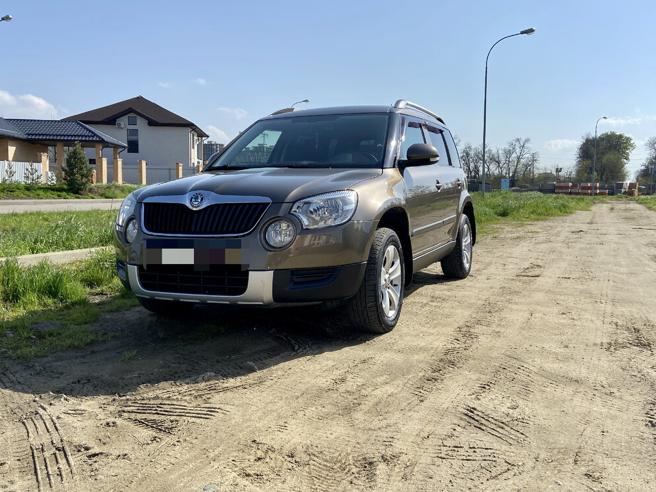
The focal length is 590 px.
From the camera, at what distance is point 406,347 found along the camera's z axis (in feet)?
14.0

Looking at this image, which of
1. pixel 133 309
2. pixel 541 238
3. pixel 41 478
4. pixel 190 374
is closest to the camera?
pixel 41 478

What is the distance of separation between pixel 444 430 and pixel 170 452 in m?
1.27

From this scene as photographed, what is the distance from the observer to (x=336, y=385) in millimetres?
3459

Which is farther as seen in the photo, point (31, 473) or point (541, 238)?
point (541, 238)

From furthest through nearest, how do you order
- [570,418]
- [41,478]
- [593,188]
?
[593,188]
[570,418]
[41,478]

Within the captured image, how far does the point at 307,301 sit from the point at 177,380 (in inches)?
38.1

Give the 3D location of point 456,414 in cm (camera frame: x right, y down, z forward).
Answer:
(66, 86, 306)

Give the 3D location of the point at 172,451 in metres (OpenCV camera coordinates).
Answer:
(-0.69, 0.91, 2.63)

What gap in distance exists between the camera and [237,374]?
365cm

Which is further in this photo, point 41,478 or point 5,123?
point 5,123

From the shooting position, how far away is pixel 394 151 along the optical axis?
516cm

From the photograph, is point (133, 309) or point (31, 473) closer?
point (31, 473)

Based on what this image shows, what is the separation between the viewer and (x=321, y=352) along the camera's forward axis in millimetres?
4116

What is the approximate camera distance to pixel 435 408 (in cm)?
313

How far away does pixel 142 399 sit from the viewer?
10.6ft

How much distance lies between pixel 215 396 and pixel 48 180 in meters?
35.5

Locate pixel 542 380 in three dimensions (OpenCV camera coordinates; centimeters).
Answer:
(128, 80, 358)

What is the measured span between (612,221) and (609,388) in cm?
1781

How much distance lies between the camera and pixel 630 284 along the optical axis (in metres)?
6.92

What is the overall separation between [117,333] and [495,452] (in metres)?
3.08

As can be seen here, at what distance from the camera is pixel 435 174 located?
6.03 meters

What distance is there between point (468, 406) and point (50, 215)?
1415cm
